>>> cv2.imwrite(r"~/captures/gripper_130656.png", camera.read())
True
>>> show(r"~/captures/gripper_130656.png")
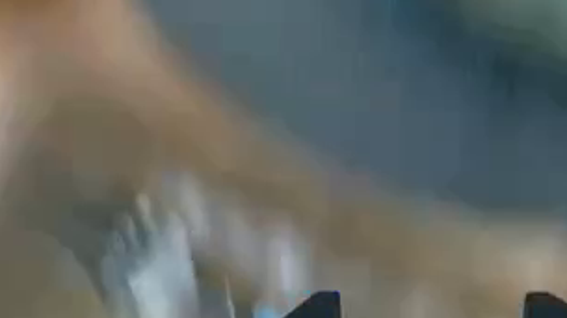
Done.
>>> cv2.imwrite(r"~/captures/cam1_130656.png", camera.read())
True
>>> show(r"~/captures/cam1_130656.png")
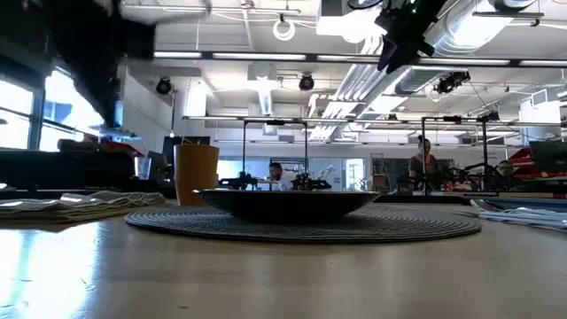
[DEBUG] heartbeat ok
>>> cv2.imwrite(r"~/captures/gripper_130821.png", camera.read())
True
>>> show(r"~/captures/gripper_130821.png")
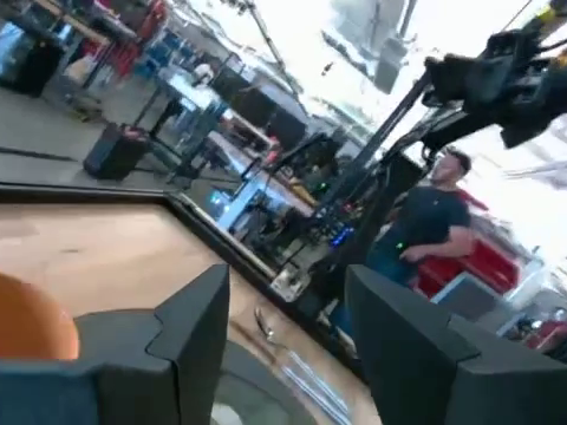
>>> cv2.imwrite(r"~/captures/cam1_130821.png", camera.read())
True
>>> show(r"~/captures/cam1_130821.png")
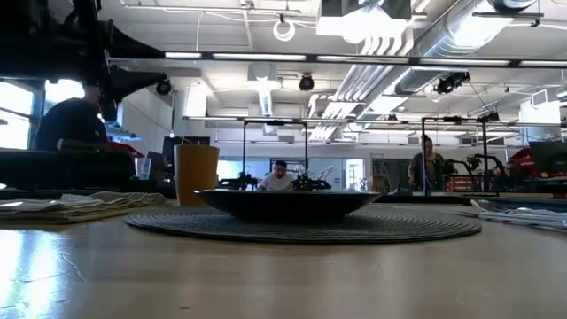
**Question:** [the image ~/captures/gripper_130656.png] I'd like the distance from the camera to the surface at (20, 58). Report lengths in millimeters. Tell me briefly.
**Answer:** About 231 mm from the camera.

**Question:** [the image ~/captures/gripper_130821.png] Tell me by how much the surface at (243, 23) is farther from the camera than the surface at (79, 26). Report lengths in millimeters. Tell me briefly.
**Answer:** 879 mm farther.

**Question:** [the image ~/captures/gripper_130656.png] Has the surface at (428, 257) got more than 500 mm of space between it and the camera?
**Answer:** no

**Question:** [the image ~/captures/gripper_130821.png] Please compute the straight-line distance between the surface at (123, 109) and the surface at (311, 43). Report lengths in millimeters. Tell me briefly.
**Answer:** Close to 2247 mm.

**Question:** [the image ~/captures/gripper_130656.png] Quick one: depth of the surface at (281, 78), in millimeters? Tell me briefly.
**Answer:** Depth: 225 mm.

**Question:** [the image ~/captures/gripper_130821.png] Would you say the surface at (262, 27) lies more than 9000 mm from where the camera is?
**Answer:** no

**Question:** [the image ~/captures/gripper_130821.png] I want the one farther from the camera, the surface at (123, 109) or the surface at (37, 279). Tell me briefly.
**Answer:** The surface at (123, 109).

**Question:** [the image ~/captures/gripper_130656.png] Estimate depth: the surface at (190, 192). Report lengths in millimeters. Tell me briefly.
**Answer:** Approximately 219 mm.

